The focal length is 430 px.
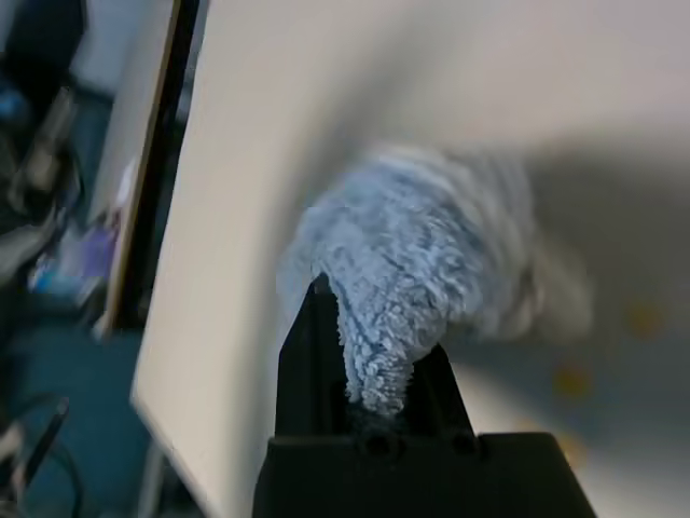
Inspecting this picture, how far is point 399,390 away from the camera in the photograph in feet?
0.293

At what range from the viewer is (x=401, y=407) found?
3.53 inches

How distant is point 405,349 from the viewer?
0.292 feet

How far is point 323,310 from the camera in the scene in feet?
0.347

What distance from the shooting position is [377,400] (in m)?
0.089

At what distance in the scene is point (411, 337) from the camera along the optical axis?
0.292 feet

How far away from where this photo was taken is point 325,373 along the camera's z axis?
9.2 centimetres

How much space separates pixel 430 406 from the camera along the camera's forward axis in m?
0.088

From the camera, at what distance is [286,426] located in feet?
0.271
